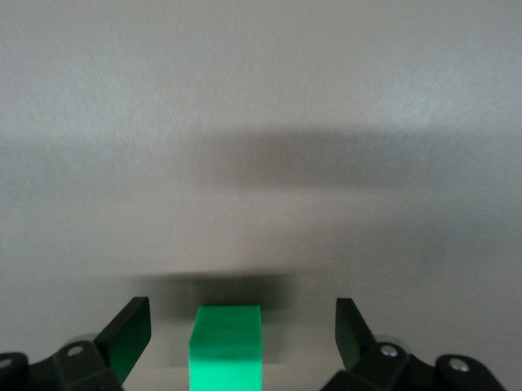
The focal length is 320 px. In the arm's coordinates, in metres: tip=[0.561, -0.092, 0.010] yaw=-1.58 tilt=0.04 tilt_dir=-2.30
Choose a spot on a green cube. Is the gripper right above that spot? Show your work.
Green cube: at (225, 346)
Going straight down, the gripper lands at: (243, 318)
Offset right in the image: about -0.008 m
Offset up in the image: about -0.002 m
Image right, in the arm's axes = (cos(yaw), sin(yaw)) = (cos(-1.58), sin(-1.58)) = (-0.009, -1.000)
Image up, in the arm's axes = (-sin(yaw), cos(yaw)) = (1.000, -0.009)
Move = offset right * image right + offset up * image up = -0.008 * (-0.009, -1.000) + (-0.002) * (1.000, -0.009) = (-0.002, 0.008) m
Goal = tip + move = (0.561, -0.092) + (-0.002, 0.008) = (0.559, -0.084) m
Distance to move = sqrt((-0.002)^2 + 0.008^2) = 0.008 m
Lined up (within 0.02 m)? 0.008 < 0.02, so yes
